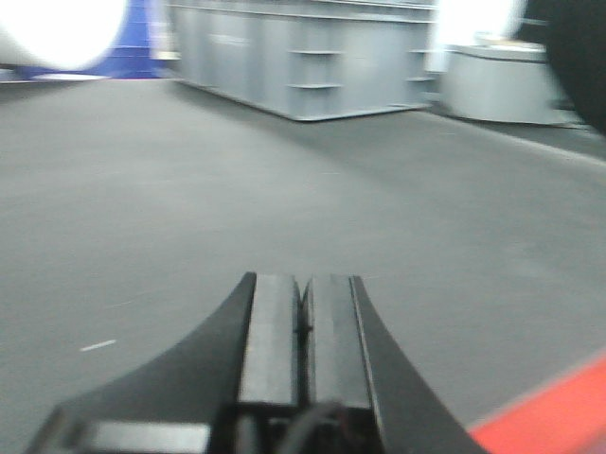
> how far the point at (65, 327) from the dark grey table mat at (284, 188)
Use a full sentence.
The straight-line distance between the point at (65, 327) and the dark grey table mat at (284, 188) is 12.4 inches.
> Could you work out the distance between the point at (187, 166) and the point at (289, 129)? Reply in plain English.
Straight-line distance, the point at (187, 166) to the point at (289, 129): 10.9 inches.
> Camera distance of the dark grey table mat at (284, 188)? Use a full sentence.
The z-distance from the camera to the dark grey table mat at (284, 188) is 22.6 inches.
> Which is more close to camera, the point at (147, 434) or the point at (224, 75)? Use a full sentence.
Of the point at (147, 434) and the point at (224, 75), nearest the camera position is the point at (147, 434).
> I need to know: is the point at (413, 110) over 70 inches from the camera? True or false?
False
